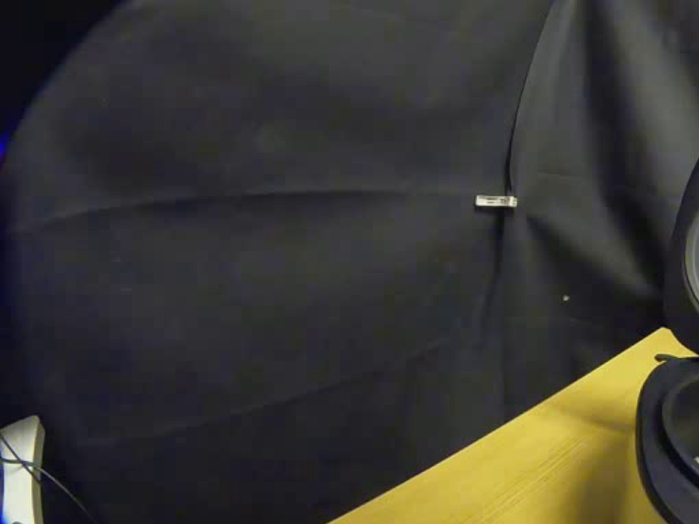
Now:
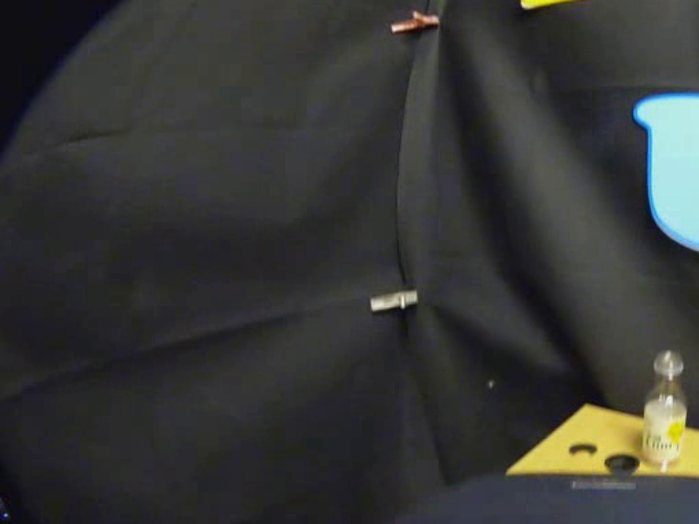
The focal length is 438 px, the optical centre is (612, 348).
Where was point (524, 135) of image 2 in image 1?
[654, 80]
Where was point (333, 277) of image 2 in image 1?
[448, 168]
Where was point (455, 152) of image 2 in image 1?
[581, 84]
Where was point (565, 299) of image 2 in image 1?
[666, 227]
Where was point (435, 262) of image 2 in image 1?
[538, 177]
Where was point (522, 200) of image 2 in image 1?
[643, 135]
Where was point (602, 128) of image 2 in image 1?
out of view
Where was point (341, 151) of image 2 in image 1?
[480, 58]
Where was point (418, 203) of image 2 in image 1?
[537, 122]
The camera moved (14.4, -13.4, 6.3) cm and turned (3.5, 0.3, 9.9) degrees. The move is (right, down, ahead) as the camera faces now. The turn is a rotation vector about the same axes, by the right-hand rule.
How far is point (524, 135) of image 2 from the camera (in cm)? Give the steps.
Match in image 1: (654, 80)
Lens distortion: too large to triangulate
Estimated depth ≈ 72.7 cm
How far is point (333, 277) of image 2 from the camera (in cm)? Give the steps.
Match in image 1: (448, 168)
Lens distortion: too large to triangulate
Estimated depth ≈ 69.4 cm
